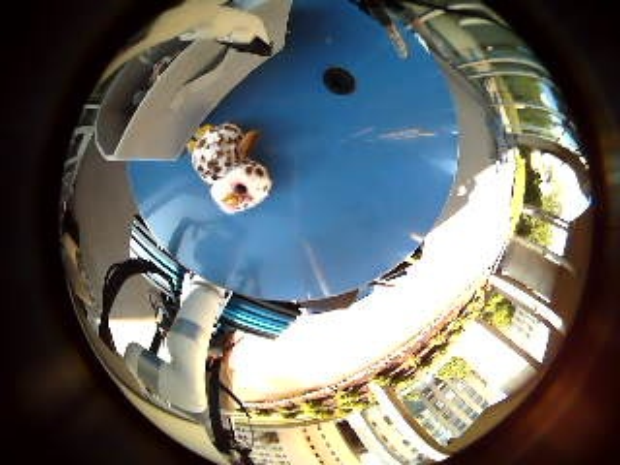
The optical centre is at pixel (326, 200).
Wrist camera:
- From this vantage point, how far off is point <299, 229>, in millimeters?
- Maybe 301 mm.
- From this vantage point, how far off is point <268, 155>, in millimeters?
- Maybe 246 mm.
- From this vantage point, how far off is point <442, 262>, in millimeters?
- Maybe 2153 mm.
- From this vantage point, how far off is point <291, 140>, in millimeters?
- Maybe 251 mm.
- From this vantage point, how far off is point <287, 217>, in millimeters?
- Maybe 288 mm.
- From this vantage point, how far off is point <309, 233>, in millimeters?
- Maybe 310 mm.
